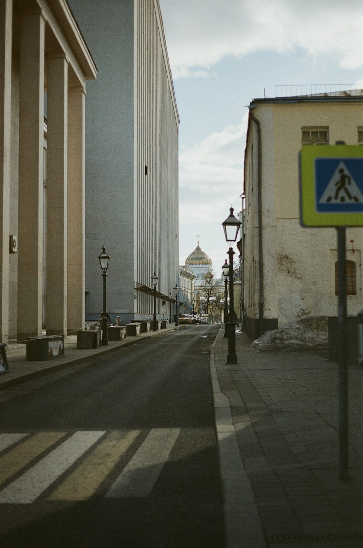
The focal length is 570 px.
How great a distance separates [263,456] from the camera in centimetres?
528

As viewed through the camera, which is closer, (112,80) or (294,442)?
(294,442)

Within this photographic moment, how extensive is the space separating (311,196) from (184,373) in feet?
33.1

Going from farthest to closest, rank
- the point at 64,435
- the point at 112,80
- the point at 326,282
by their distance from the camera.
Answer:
the point at 112,80
the point at 326,282
the point at 64,435

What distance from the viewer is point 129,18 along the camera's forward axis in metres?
55.3

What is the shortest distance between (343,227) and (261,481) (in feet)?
6.91

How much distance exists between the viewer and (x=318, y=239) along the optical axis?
21828 mm

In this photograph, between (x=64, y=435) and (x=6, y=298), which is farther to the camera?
(x=6, y=298)

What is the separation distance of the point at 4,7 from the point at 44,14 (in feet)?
18.5

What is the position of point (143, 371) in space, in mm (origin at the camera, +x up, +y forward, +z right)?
(-2490, 14469, -971)

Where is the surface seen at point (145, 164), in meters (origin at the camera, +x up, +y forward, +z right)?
(12.36, 63.97, -4.05)

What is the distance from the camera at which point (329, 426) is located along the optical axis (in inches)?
248

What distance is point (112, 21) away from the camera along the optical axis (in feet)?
182

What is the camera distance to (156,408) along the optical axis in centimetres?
860

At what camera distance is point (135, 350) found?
74.7 feet

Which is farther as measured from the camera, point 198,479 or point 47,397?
point 47,397

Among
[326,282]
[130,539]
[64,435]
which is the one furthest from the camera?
[326,282]

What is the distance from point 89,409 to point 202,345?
17890 mm

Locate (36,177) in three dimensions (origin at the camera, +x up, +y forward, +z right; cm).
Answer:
(462, 2706, -694)

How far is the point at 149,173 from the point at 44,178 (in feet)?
93.6

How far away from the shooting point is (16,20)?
29.2 m

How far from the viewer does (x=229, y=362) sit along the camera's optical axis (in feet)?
47.8

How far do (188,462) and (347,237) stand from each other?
17.7 metres
